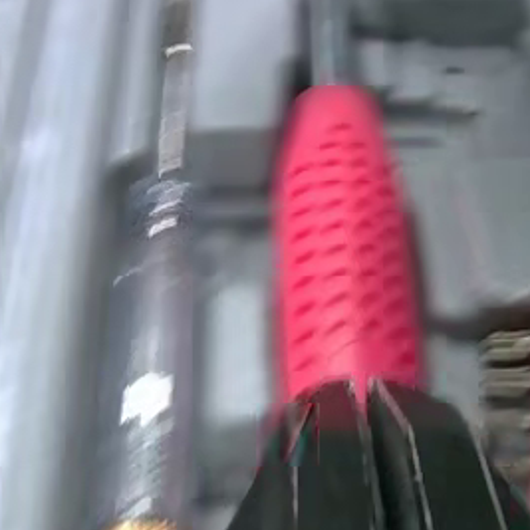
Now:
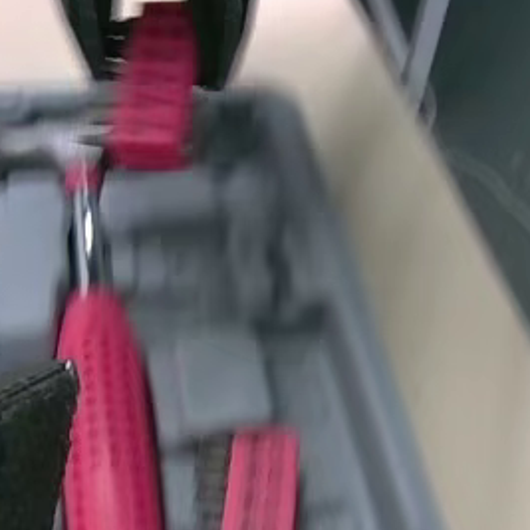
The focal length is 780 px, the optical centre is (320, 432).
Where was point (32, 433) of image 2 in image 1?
on the gripper
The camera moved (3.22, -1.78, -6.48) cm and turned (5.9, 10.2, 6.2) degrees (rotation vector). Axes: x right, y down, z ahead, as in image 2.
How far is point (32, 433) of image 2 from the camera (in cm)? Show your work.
In image 1: it moves with the camera, so can't triangulate
Depth ~ 8.3 cm
